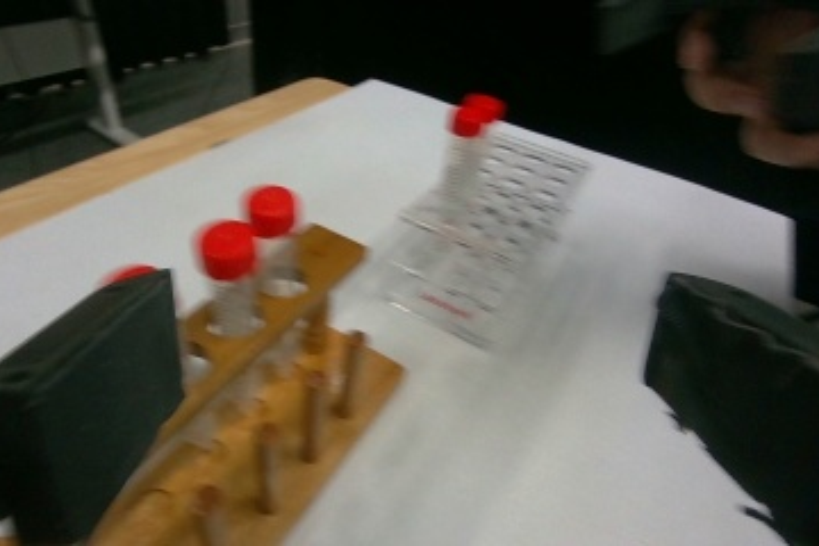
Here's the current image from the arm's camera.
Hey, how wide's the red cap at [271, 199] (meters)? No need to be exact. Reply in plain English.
The span of the red cap at [271, 199] from edge to edge is 0.02 m.
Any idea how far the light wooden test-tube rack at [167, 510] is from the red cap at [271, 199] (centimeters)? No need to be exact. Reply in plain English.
The segment joining the light wooden test-tube rack at [167, 510] and the red cap at [271, 199] has a length of 14 cm.
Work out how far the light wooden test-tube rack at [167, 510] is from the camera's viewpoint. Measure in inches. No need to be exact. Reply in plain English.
The light wooden test-tube rack at [167, 510] appears at a camera distance of 8 in.
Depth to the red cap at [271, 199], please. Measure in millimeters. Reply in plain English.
The distance between the lens and the red cap at [271, 199] is 186 mm.
